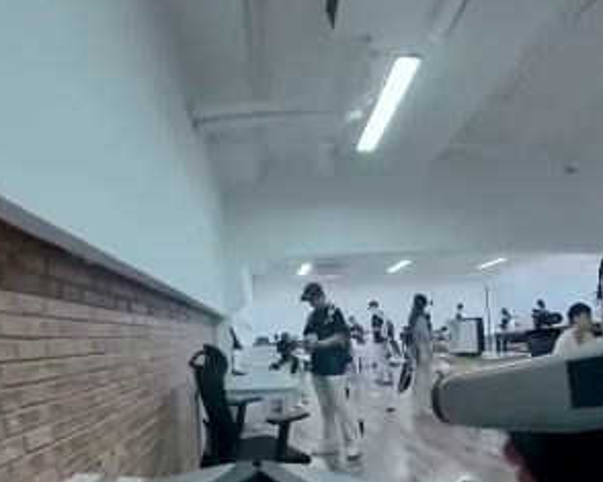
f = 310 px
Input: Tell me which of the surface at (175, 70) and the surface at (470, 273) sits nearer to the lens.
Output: The surface at (175, 70).
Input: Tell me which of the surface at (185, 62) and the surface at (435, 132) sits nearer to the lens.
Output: The surface at (185, 62).
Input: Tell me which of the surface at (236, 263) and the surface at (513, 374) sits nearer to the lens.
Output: The surface at (513, 374).
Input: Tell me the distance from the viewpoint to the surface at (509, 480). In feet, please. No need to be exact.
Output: 5 feet.
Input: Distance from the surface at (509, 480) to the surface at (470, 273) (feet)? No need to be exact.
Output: 13 feet.
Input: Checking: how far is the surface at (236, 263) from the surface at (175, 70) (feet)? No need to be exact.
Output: 7 feet.
